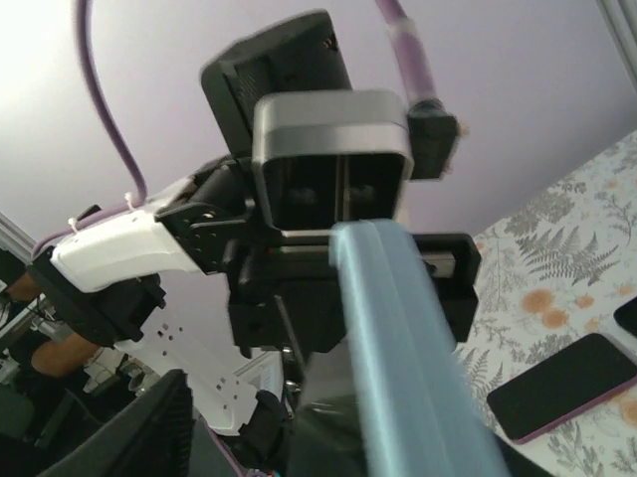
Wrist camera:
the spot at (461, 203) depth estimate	0.805 m
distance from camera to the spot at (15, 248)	0.759 m
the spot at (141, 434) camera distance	0.064 m
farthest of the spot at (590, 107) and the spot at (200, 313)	the spot at (200, 313)
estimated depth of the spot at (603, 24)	0.694 m
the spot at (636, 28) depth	0.685 m
